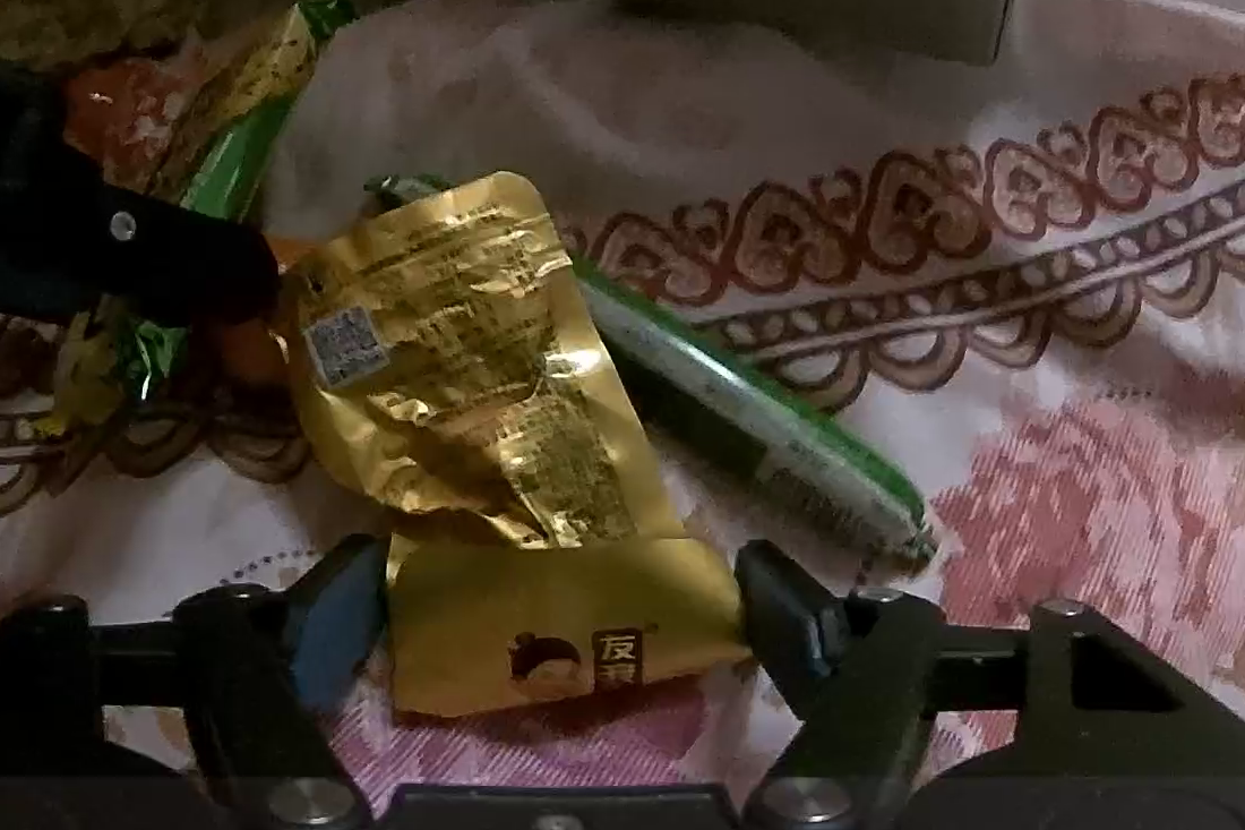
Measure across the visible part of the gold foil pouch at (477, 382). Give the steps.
Actual span ≈ 8.4 cm
Edges: (417, 203), (581, 692)
Span in pixels = sqrt((581 - 417)^2 + (692 - 203)^2) = 516 px
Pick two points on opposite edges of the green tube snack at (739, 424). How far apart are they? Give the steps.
Actual span ≈ 2.0 cm
Edges: (714, 464), (769, 378)
Span in pixels = sqrt((769 - 714)^2 + (464 - 378)^2) = 102 px
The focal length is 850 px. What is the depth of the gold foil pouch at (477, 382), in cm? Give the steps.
Depth = focal length * actual span / span in pixels = 850 * 8.4 / 516 = 13.8 cm
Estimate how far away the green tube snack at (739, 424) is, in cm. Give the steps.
Depth = focal length * actual span / span in pixels = 850 * 2.0 / 102 = 16.7 cm
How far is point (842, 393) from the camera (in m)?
0.17
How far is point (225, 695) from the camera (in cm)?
7.1
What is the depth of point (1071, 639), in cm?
7.8
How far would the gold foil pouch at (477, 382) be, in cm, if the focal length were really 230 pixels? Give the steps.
Depth = focal length * actual span / span in pixels = 230 * 8.4 / 516 = 3.7 cm
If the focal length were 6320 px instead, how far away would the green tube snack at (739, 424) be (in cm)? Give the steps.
Depth = focal length * actual span / span in pixels = 6320 * 2.0 / 102 = 123.9 cm
